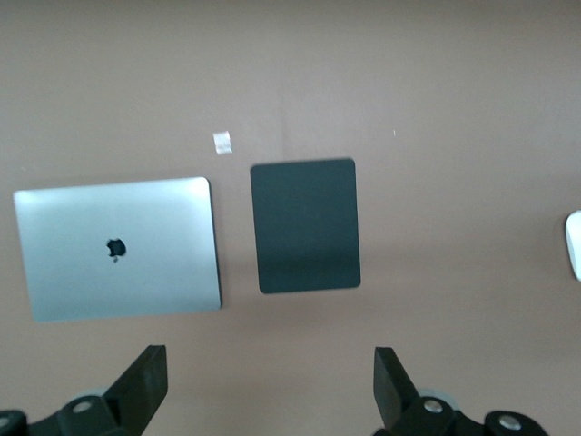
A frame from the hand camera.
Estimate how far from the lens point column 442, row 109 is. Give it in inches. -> It's roughly 21.2 inches from the lens.
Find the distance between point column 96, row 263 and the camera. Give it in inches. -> The camera is 21.7 inches from point column 96, row 263.
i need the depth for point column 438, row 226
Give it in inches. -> About 21.9 inches from the camera.
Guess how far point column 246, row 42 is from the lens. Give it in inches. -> 20.8 inches from the camera.
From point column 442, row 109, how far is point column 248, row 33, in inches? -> roughly 12.5 inches
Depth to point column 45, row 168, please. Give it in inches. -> It's roughly 21.5 inches from the lens.
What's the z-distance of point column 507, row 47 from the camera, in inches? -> Close to 20.9 inches.
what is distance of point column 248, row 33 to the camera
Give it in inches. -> It's roughly 20.8 inches from the lens.
